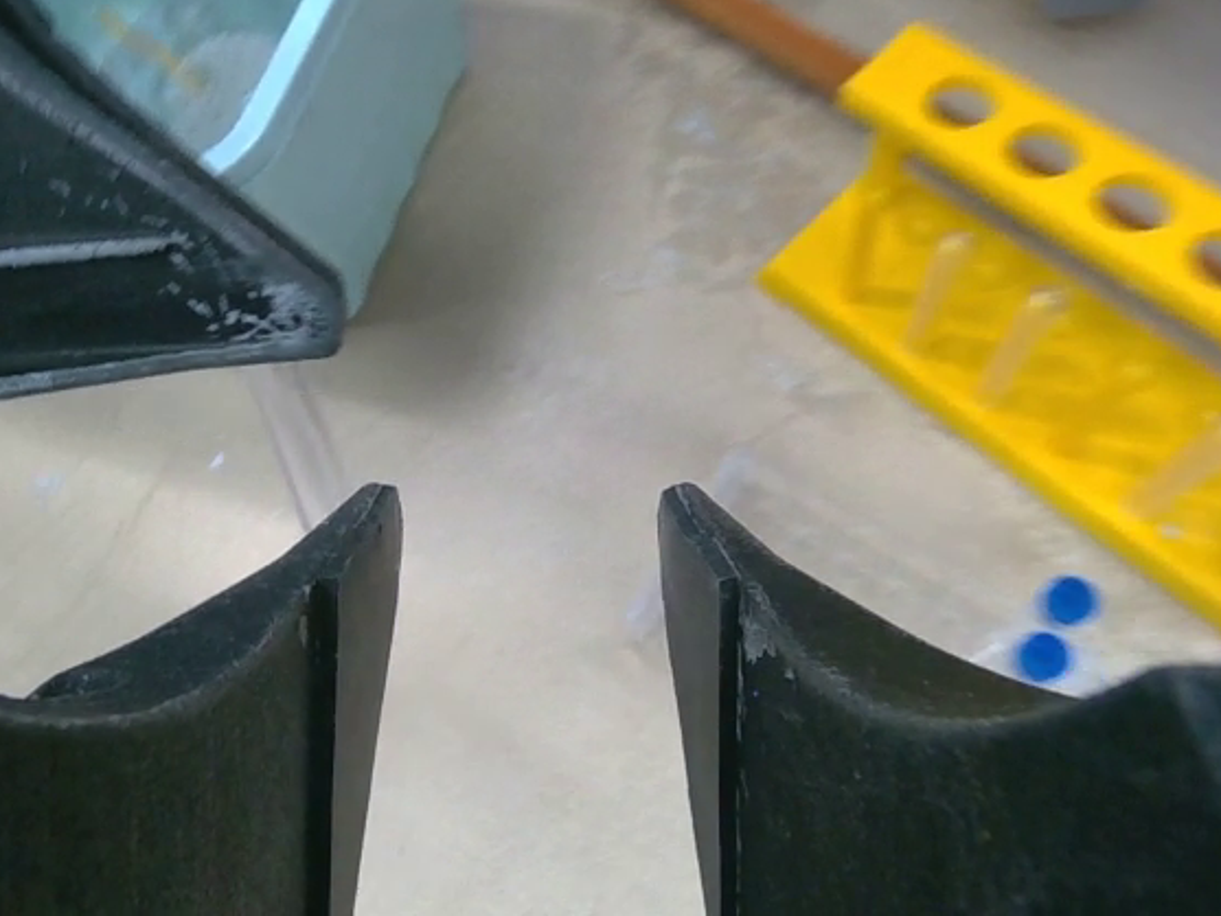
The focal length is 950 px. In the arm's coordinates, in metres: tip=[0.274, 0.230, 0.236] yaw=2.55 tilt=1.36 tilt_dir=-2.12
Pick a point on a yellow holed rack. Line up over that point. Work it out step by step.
Yellow holed rack: pixel (1189, 373)
Spot straight below the gripper: (648, 713)
Error right in the picture ≈ 0.206 m
Error up in the picture ≈ 0.109 m
Picture right, in the arm's axes = (cos(yaw), sin(yaw)) = (cos(2.55), sin(2.55)) = (-0.830, 0.558)
Picture up, in the arm's axes = (-sin(yaw), cos(yaw)) = (-0.558, -0.830)
Move = error right × picture right + error up × picture up = 0.206 × (-0.830, 0.558) + 0.109 × (-0.558, -0.830) = (-0.232, 0.024) m
Target = tip + move = (0.274, 0.230) + (-0.232, 0.024) = (0.042, 0.254) m
Distance to move = √((-0.232)² + 0.024²) = 0.233 m
Lined up to begin with (within 0.02 m)? 0.233 ≥ 0.02, so no
